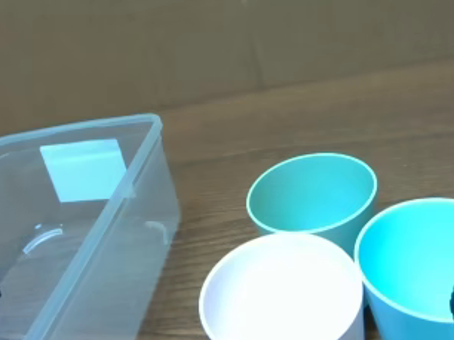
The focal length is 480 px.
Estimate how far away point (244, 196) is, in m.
0.445
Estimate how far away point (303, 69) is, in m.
0.620
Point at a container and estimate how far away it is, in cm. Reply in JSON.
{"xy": [55, 204], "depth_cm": 47.0}
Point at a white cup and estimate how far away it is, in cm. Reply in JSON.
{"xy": [284, 290], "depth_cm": 23.6}
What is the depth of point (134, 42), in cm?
64.6
